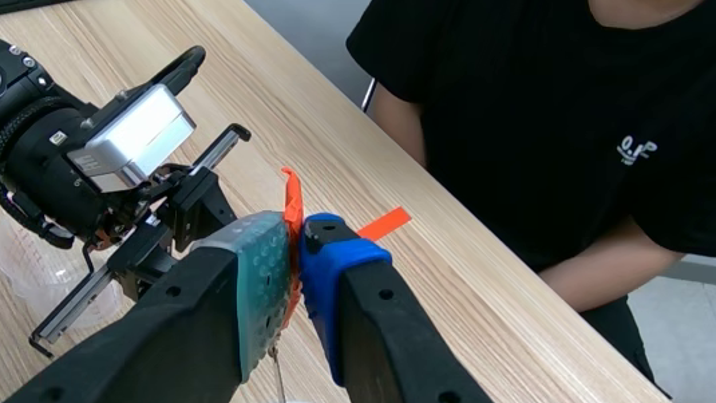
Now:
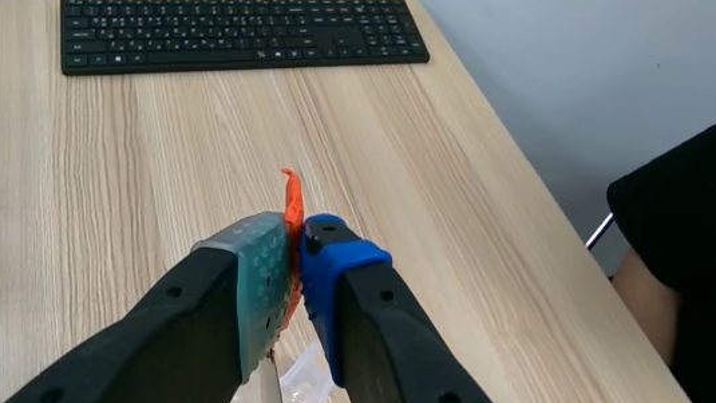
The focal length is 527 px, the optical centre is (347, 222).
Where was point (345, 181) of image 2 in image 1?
[127, 80]
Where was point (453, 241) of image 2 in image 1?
[225, 104]
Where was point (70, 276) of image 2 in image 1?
out of view
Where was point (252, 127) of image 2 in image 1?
[33, 56]
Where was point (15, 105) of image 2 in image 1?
out of view
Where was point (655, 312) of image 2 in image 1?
[406, 128]
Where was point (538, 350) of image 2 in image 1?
[304, 160]
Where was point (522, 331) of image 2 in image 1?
[290, 151]
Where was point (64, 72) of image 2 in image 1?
out of view
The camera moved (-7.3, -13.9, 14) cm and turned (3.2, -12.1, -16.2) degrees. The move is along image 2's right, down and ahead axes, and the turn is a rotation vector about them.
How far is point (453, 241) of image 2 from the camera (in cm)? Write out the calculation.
Same point in image 1: (225, 104)
Lens distortion: small
With the camera's turn undone = (225, 104) rotated by (-3.2, 12.1, 16.2) degrees = (370, 123)
Disparity in y = 123 − 241 = -118 px
Pixels from centre = 123 − 222 = -99 px
Depth = (focal length × move down − pixels from centre × move ahead) / disparity = (527 × (-13.9) − (-99) × 14) / (-118) = (-7325.3 − (-1386)) / (-118) = -5939.3 / (-118) = 50.3 cm
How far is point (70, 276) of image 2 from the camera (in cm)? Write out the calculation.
Same point in image 1: out of view, so can't triangulate
Depth ≈ 40.8 cm
